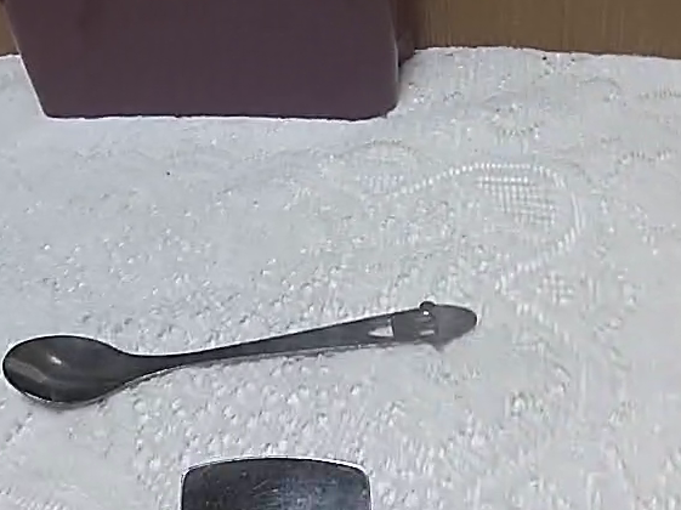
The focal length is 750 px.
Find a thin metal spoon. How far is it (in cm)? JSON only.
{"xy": [66, 372], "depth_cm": 21.6}
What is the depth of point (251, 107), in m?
0.309
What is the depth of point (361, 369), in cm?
20.5
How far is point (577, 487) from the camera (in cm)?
16.7
